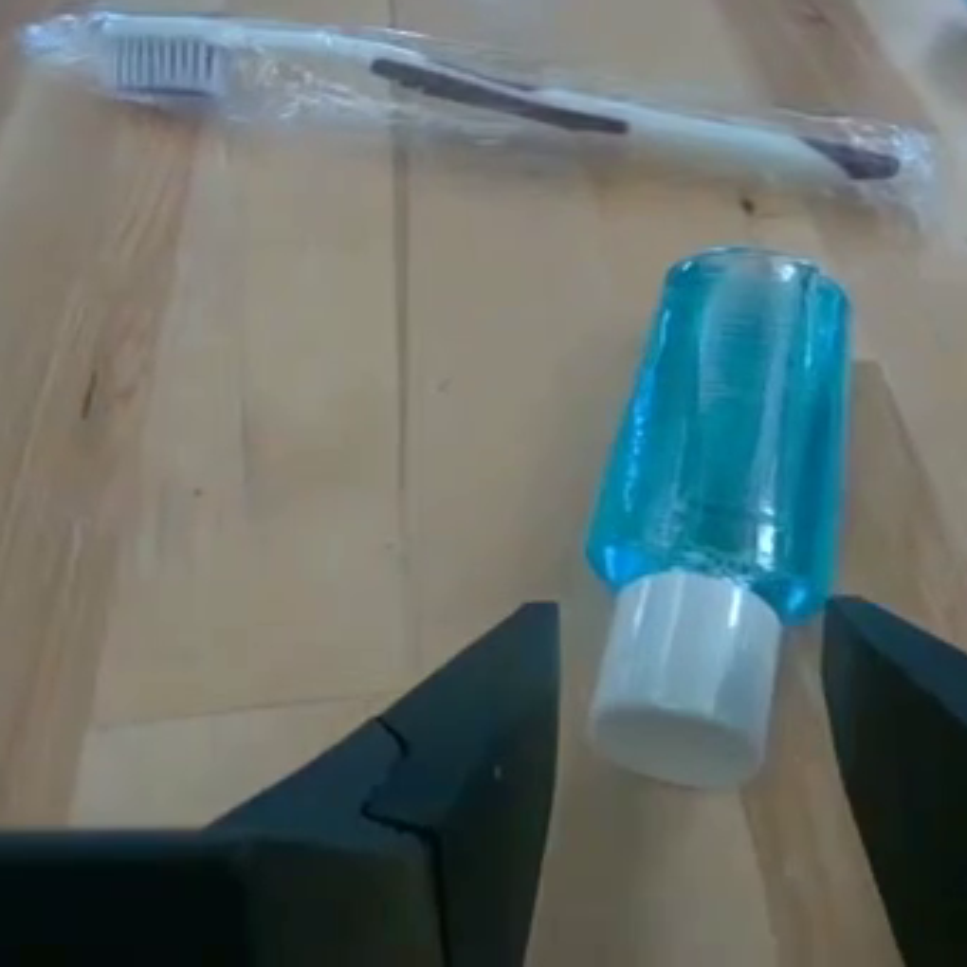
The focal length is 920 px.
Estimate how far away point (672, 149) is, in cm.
20.8
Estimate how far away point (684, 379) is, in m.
0.143
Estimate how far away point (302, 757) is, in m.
0.124
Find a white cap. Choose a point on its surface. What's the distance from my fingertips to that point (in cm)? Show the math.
Where the fingertips would meet: pixel (702, 624), depth ≈ 11.0 cm
White cap: pixel (681, 689), depth ≈ 11.0 cm
Ahead = object depth − fingertip depth = 11.0 − 11.0 = 0.0 cm
Right of the fingertips ≈ -0.2 cm
Down from the fingertips ≈ 0.8 cm
Total distance = √(ahead² + right² + down²) = √(0.0² + (-0.2)² + 0.8²) = 0.8 cm
